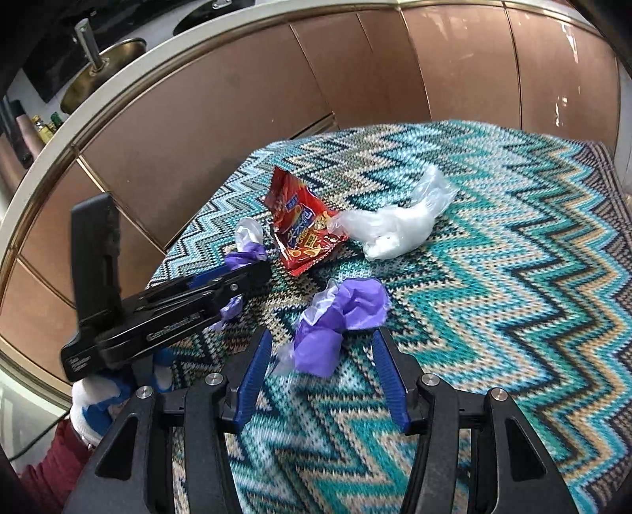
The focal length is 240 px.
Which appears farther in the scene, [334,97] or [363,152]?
[334,97]

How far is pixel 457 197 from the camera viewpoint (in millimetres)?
183

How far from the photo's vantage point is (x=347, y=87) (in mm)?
582

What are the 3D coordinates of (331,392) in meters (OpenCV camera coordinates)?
(0.005, 0.074, 0.134)

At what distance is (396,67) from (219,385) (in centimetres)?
104.4

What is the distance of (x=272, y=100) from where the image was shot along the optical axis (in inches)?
18.53

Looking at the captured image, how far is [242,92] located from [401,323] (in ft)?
1.821

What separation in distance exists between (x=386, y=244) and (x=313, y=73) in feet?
2.004

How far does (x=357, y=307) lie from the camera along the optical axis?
0.457ft

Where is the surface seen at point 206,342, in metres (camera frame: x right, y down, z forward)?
(-0.104, 0.066, 0.195)

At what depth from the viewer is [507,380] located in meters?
0.096

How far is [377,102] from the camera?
683 mm

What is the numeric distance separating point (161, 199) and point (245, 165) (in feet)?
0.643

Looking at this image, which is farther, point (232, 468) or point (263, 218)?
point (263, 218)

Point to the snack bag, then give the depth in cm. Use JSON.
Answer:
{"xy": [304, 229], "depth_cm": 18.7}

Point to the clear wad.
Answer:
(399, 229)

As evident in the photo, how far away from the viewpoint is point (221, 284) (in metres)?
0.161

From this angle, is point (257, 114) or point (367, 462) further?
point (257, 114)

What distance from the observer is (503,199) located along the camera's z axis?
0.164 m

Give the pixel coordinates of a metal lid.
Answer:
[98, 71]
